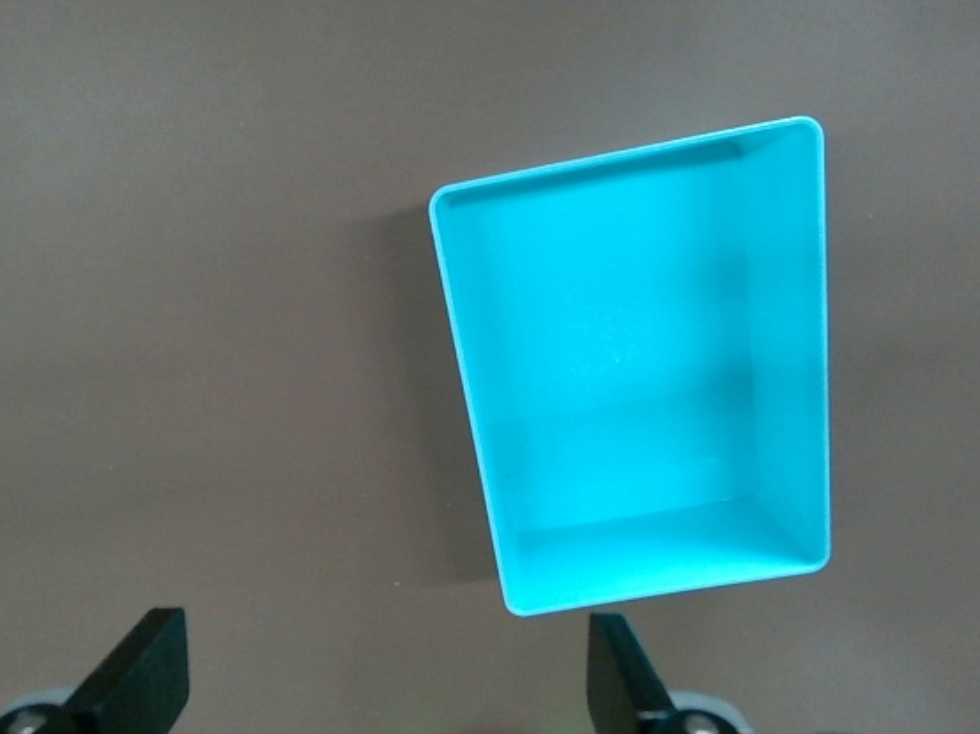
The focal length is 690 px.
[request] Guess how far the cyan plastic bin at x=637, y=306 is from the lens.
[reply] 54.1 cm
[request] teleop check: sideways distance from claw to the cyan plastic bin?
[reply] 17.1 cm to the right
